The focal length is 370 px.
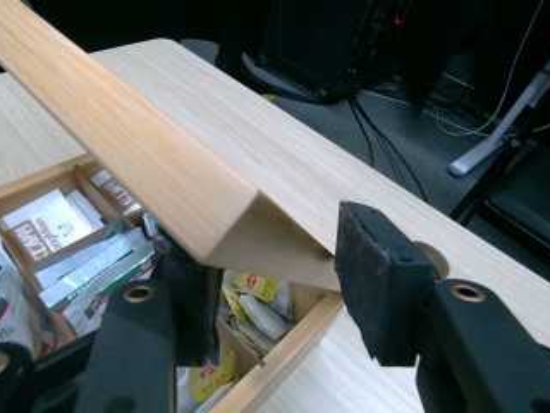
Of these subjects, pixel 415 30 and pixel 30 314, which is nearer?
pixel 30 314

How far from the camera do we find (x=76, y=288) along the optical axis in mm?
211

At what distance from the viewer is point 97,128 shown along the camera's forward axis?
7.1cm

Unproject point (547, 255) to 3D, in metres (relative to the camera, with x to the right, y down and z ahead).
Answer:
(0.583, 0.105, 0.844)

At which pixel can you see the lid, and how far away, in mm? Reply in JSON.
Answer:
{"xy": [124, 145], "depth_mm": 69}

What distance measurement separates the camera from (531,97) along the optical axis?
1663 millimetres

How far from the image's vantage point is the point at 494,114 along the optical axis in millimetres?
1986

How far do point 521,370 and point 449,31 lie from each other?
1.78 metres

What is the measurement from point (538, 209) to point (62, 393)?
1.02m

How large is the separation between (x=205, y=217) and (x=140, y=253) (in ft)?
0.62

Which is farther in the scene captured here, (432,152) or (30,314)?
(432,152)

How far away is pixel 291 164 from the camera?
464 mm

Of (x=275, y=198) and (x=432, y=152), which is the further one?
(x=432, y=152)

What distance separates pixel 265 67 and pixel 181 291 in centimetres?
194.7

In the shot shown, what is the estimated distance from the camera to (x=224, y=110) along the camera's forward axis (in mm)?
516

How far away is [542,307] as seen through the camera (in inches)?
15.41

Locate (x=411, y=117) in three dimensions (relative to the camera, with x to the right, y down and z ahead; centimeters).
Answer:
(69.0, -45.0, 195.2)

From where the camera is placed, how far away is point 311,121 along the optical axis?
1.74 m
